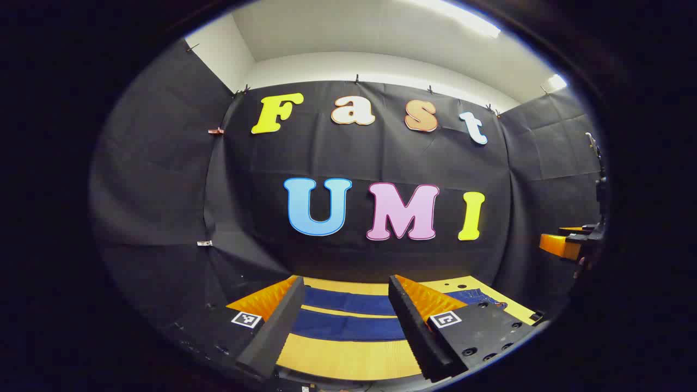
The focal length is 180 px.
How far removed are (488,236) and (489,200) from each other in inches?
9.88

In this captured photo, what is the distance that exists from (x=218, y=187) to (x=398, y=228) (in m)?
0.978

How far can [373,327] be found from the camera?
464mm

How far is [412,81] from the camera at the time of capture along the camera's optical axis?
818 millimetres

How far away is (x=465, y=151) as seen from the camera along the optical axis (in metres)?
0.795

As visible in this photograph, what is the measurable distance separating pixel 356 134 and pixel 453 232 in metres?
0.779

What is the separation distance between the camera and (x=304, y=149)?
2.722ft

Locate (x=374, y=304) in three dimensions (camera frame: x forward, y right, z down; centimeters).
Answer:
(65.8, 12.3, 54.8)

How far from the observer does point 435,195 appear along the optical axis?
79.9 centimetres

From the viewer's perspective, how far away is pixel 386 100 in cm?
81.2

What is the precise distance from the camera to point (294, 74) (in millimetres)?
865

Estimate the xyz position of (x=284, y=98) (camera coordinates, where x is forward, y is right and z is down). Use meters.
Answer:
(0.840, -0.385, -0.691)

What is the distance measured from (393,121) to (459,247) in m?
0.862

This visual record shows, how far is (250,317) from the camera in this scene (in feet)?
0.199

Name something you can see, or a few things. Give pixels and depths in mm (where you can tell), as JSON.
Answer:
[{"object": "wooden worktop", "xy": [348, 356]}, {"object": "jeans", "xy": [347, 326], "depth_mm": 474}]
